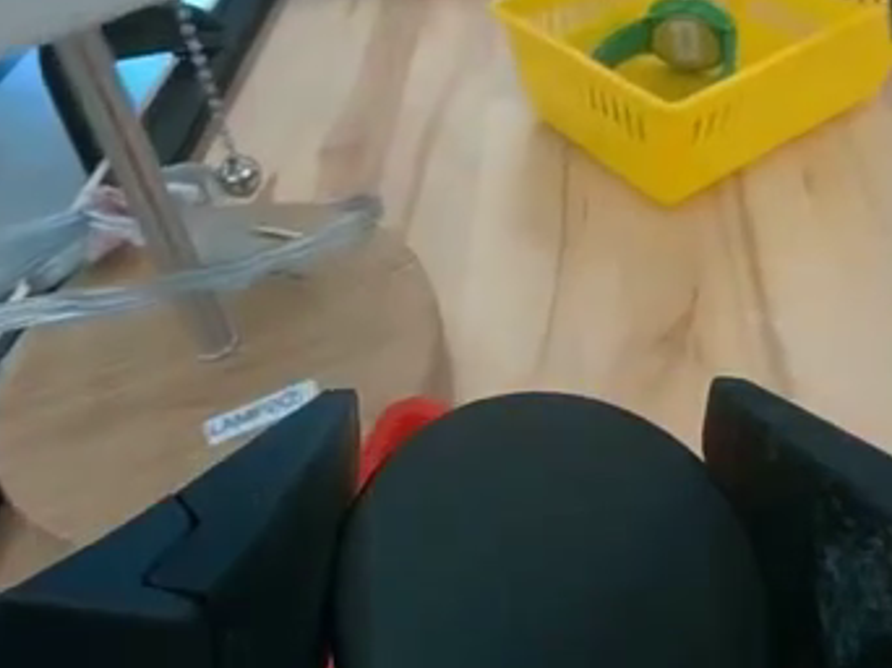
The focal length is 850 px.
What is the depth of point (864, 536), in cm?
7.2
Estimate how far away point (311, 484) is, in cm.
8.1
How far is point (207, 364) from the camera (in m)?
0.254
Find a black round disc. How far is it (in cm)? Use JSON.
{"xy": [549, 606], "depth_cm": 8.1}
